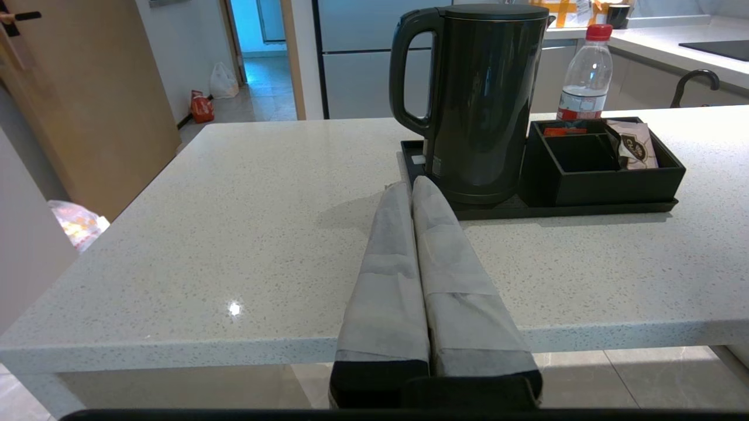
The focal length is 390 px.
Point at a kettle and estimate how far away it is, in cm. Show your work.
Location: (471, 127)
Opposite edges: (389, 83), (529, 110)
Apparent size = √((529 - 389)² + (110 - 83)²) = 143 px
Real size ≈ 18.6 cm
Distance = focal length · real size / apparent size = 390 · 18.6 / 143 = 50.7 cm
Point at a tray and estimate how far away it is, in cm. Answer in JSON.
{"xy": [516, 208], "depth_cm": 52.4}
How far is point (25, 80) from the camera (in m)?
1.667
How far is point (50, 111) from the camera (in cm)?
179.5
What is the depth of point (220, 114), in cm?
409.9
